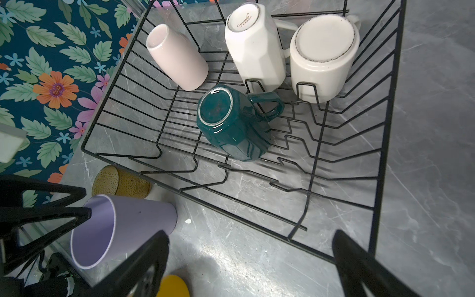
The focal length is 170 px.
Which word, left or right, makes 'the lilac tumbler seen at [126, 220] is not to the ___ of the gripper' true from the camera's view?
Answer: right
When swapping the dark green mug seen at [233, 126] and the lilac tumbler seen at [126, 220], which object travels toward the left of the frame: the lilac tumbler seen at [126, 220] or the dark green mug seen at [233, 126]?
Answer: the dark green mug
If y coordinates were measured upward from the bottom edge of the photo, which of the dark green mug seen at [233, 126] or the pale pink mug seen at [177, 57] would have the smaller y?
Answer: the dark green mug
